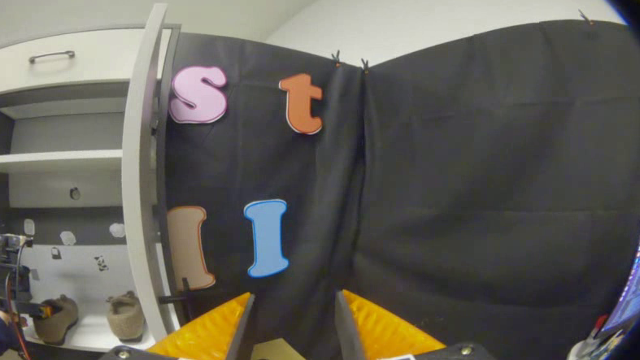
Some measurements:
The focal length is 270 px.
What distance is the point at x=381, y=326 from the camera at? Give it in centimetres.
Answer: It's about 10.2 centimeters away.
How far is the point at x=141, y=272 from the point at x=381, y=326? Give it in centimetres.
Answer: Approximately 19.3 centimeters.
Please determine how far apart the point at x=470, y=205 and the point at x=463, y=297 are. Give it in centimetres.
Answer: Estimated: 33.4 centimeters.
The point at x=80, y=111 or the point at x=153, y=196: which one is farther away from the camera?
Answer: The point at x=80, y=111.
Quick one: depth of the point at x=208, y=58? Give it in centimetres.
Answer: It's roughly 76.1 centimeters from the lens.
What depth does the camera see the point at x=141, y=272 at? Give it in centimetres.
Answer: 17.0 centimeters.
